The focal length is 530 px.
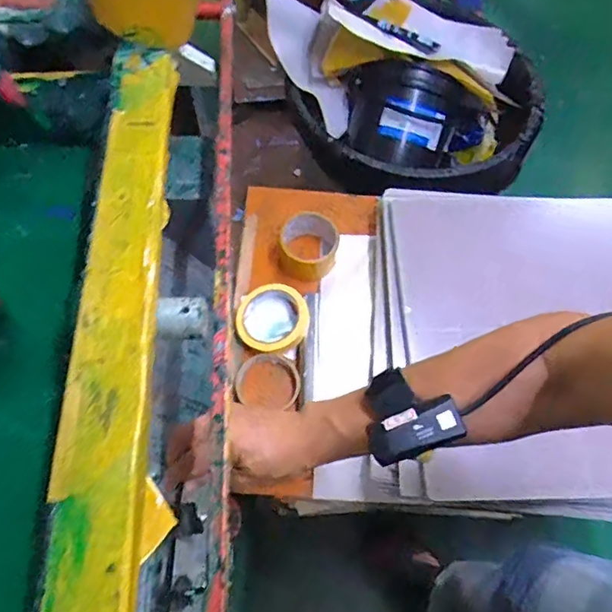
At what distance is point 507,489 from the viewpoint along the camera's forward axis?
0.61m

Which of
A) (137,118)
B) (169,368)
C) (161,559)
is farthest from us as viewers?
(169,368)

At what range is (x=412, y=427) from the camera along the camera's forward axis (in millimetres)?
390

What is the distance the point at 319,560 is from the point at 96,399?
1.06 metres

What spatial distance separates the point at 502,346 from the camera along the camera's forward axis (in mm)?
413

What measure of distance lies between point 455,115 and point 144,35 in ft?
2.82

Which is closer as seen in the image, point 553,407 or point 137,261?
point 137,261

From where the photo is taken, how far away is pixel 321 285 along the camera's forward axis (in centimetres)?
81.4

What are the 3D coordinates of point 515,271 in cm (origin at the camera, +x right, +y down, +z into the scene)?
(34.5, -5.7, 88.9)

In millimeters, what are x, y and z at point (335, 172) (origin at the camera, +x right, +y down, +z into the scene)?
(62, -282, 1127)

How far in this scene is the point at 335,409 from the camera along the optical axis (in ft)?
1.55

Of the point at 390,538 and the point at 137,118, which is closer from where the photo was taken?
the point at 137,118

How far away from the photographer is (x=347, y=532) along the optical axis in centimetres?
120.5

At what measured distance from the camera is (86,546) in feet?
0.86

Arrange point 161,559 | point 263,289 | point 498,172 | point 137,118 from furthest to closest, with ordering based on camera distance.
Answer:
point 498,172, point 263,289, point 161,559, point 137,118

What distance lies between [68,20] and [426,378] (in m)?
0.40

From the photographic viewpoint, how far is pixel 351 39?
0.97 m

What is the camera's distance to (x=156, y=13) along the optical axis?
1.289 feet

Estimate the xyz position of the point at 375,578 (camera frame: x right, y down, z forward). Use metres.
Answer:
(0.155, 0.605, 1.187)

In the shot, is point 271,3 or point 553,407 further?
point 271,3

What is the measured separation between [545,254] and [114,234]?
2.371 ft

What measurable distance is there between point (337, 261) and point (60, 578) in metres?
0.60

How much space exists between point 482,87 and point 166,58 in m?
0.79
